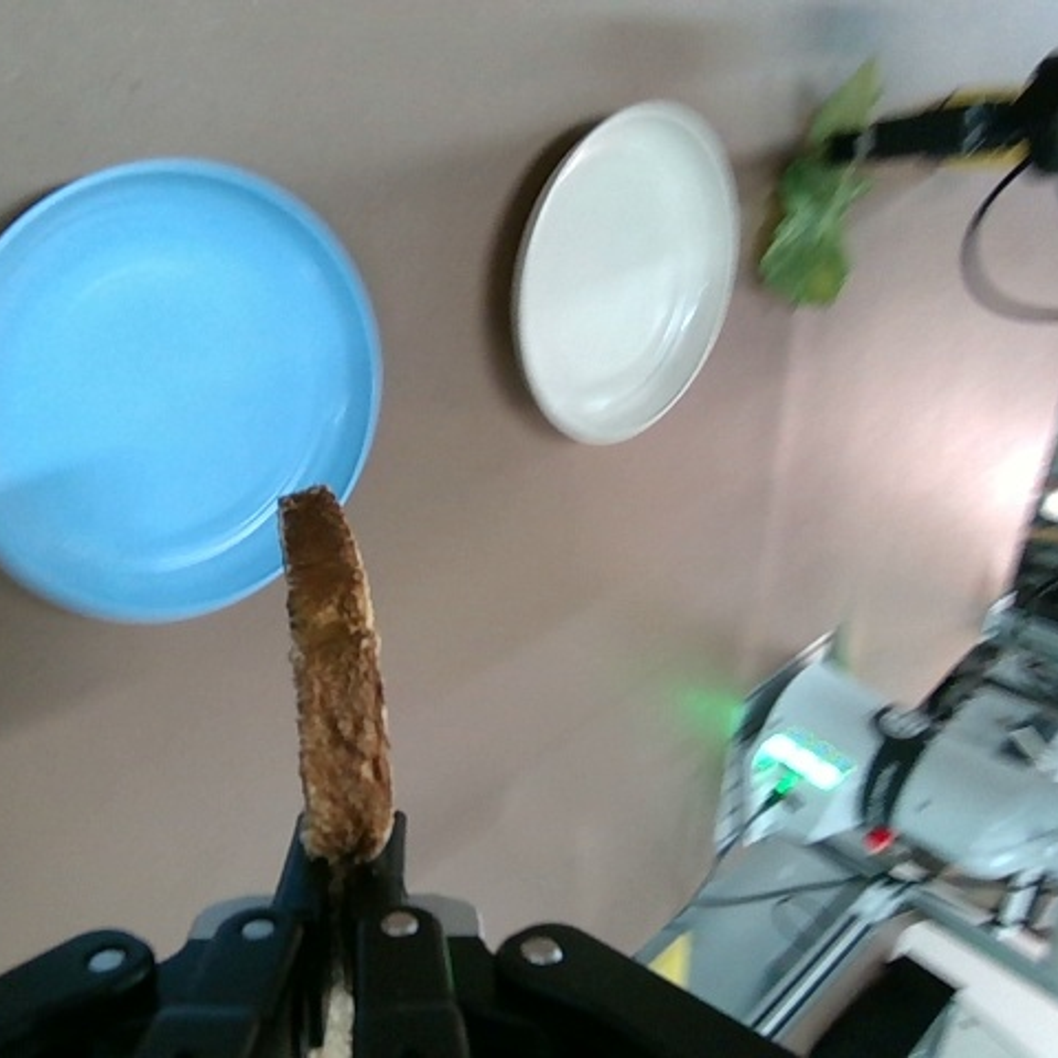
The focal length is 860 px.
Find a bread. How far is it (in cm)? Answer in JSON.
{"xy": [347, 821], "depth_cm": 13.9}
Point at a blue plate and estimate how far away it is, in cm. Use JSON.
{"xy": [162, 351], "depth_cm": 37.5}
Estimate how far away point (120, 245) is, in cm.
34.8
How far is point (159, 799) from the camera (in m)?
0.463
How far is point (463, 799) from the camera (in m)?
0.637
